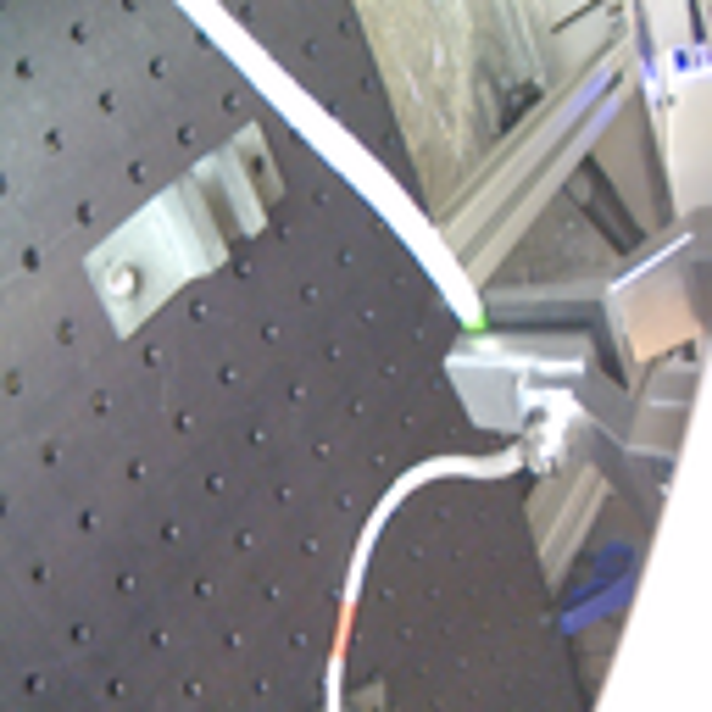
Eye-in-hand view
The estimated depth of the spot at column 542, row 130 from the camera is 15 in.
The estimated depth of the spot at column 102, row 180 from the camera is 8 in.
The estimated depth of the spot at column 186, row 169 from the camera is 9 in.
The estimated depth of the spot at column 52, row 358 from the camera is 8 in.
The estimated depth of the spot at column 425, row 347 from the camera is 12 in.
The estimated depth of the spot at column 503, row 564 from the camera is 14 in.
